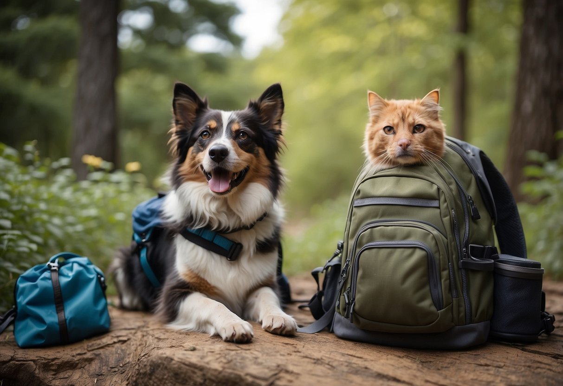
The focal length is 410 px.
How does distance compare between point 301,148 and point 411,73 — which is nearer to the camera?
point 411,73

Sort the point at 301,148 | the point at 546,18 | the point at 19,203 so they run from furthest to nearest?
the point at 301,148 → the point at 546,18 → the point at 19,203

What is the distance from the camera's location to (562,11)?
484 cm

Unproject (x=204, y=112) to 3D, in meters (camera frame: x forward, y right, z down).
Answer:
(2.82, -0.53, -0.55)

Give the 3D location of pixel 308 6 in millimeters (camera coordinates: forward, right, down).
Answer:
(9094, 610, -4154)

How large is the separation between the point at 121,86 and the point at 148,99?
1.02 m

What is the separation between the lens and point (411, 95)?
29.4 ft

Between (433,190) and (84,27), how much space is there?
531 cm

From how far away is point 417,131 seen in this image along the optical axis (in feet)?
7.53

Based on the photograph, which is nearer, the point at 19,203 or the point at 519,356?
the point at 519,356

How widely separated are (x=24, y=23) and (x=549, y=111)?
9963 millimetres

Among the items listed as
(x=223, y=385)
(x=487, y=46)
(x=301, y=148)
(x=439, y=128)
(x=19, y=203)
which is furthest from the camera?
(x=301, y=148)

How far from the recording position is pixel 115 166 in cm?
570

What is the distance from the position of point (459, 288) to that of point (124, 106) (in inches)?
401

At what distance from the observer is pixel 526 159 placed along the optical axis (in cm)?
512

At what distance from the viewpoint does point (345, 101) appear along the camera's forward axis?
1123 cm

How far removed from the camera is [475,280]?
209 cm

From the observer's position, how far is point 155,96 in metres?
11.2

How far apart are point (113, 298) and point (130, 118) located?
7863 millimetres

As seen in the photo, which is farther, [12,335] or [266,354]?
[12,335]

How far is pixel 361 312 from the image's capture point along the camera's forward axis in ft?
6.81

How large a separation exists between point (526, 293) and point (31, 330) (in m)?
2.76

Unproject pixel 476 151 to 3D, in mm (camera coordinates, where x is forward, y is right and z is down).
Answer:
(2453, 1175, -253)
